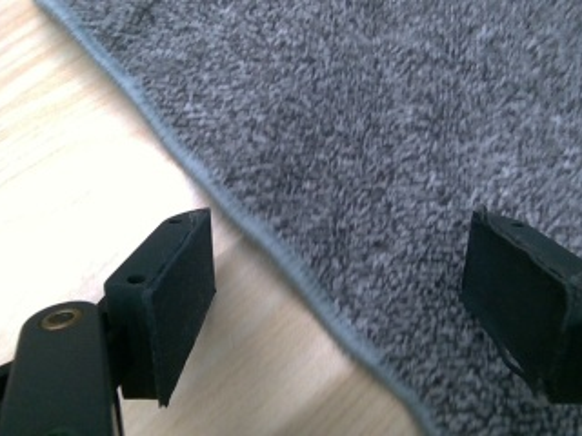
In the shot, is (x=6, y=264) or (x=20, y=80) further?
(x=20, y=80)

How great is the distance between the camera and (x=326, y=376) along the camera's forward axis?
0.10 m

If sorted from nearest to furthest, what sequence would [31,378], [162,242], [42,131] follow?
1. [31,378]
2. [162,242]
3. [42,131]

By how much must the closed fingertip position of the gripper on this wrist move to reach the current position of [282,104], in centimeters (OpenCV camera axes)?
(-1.6, -4.2, 0.5)

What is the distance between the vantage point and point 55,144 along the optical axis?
0.404 ft

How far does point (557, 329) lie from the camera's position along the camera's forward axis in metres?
0.07

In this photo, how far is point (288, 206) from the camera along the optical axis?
0.11 metres

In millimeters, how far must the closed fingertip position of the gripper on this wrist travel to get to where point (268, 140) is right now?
36

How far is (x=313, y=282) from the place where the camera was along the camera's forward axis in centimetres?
10.7

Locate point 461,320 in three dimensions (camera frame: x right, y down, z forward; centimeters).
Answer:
(3.9, 2.3, 8.8)

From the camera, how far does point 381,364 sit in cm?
10.0

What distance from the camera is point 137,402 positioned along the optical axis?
0.322 ft

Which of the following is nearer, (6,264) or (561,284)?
(561,284)

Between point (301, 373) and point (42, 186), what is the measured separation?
92 millimetres

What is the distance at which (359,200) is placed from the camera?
9.7 centimetres

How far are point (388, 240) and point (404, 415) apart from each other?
1.72 inches

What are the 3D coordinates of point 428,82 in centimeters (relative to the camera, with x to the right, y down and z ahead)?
(4.4, -4.3, 12.3)

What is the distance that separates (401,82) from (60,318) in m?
0.11

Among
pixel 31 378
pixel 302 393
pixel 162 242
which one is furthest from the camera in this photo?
pixel 302 393

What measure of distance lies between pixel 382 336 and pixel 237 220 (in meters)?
0.05

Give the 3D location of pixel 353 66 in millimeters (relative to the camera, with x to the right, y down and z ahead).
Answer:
(21, -50, 128)

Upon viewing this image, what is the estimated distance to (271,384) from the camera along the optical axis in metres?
0.10

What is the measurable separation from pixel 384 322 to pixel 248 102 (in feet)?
0.26

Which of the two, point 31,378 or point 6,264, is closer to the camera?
point 31,378

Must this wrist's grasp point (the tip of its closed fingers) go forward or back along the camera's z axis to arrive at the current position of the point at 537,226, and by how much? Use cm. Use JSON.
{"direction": "back", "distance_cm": 1.7}

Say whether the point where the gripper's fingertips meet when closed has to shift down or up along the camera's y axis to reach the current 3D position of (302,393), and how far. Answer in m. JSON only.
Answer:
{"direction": "down", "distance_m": 0.037}

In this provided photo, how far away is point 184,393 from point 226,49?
106 mm
